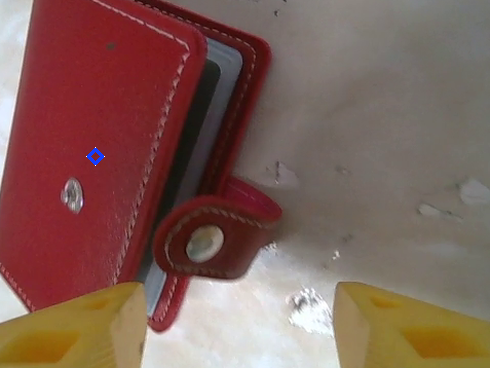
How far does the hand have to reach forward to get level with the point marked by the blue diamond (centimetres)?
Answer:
2.3 centimeters
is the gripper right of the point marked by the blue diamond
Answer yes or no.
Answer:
Yes
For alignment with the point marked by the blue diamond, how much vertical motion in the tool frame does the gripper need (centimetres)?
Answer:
Up: 2.6 centimeters
